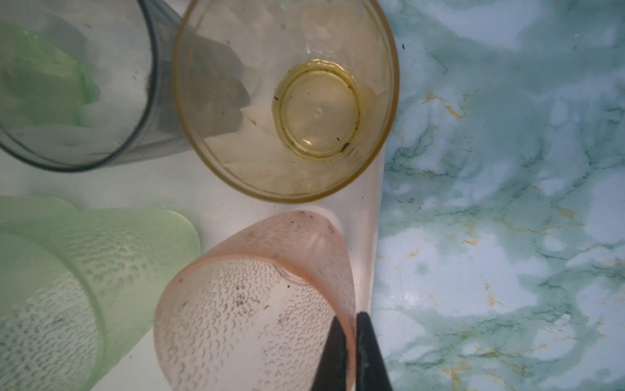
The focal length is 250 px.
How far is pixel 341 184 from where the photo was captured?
0.271ft

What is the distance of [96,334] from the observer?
0.349ft

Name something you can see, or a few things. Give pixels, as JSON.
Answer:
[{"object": "clear amber faceted glass", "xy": [286, 83]}, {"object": "frosted pink dimpled plastic glass", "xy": [247, 316]}]

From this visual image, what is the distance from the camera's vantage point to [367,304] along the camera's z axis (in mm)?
164

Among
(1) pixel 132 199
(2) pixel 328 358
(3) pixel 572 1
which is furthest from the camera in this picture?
(1) pixel 132 199

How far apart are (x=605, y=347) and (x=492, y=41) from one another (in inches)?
8.24

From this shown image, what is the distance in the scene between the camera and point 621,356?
5.87 inches

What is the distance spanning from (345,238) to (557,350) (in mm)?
165

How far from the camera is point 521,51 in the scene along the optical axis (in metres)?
0.131

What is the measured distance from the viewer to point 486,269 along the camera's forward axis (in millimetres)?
156

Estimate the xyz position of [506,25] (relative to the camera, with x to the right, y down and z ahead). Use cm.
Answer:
(11.4, -9.5, 13.0)

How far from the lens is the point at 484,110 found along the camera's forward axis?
14.0 centimetres

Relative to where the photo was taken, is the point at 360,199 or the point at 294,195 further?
the point at 360,199

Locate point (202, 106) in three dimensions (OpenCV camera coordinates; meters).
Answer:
(-0.038, -0.030, 0.094)

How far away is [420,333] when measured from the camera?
171 mm

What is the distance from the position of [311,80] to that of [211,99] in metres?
0.071

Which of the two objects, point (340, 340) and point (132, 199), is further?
point (132, 199)

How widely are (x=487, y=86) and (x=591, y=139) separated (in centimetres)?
7.2
